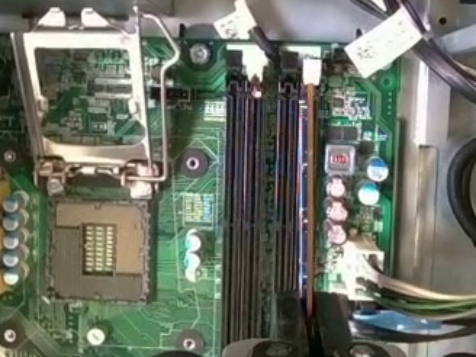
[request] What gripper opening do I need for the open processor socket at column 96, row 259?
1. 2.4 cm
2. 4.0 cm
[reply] 2
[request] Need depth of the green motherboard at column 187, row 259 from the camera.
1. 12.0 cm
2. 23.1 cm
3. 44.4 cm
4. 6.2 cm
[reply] 2
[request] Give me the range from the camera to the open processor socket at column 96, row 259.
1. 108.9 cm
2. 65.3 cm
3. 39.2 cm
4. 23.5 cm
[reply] 4
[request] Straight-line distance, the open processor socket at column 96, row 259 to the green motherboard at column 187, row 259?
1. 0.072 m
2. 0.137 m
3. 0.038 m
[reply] 3
